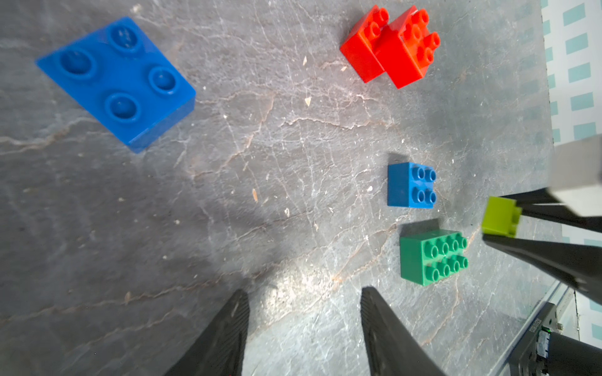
### By how much should the gripper move forward to bring its tips level with the blue brick at 111,69?
~1.8 centimetres.

### By how much should the gripper move forward to bring its tips level with the lego at 431,252?
~5.8 centimetres.

### Work out how much the end effector should move sideways and vertically to point at the blue brick at 111,69.
Left: 6.5 centimetres and up: 8.8 centimetres.

### From the wrist camera, does the lego at 431,252 show up left or right of the gripper?
Right.

